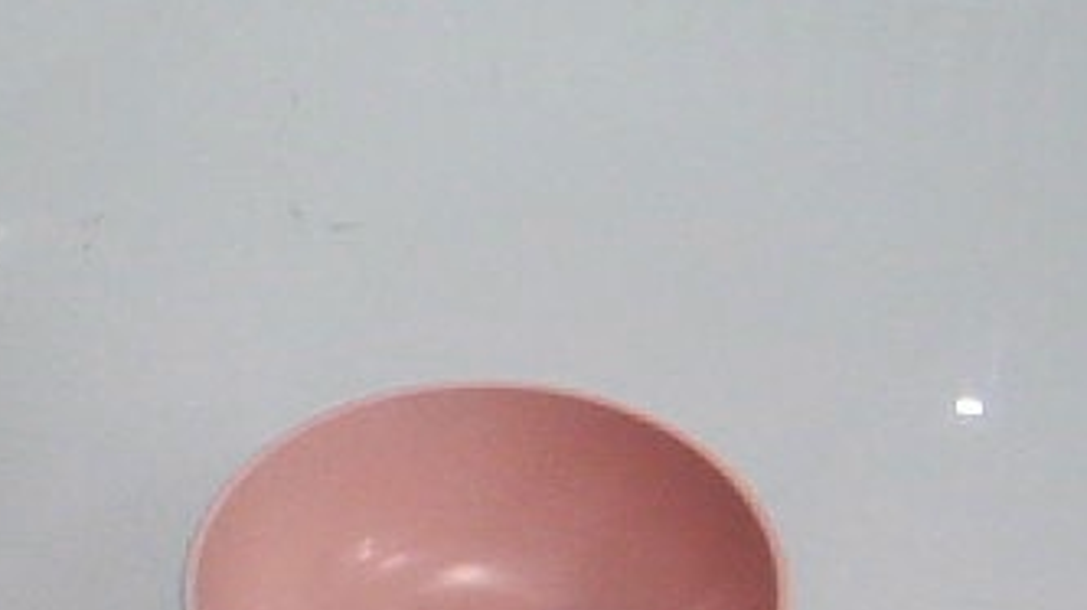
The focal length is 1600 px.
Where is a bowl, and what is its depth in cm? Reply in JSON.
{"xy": [474, 513], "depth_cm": 40.6}
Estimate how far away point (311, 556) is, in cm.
38.7
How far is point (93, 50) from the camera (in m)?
0.71
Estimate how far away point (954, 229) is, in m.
0.59
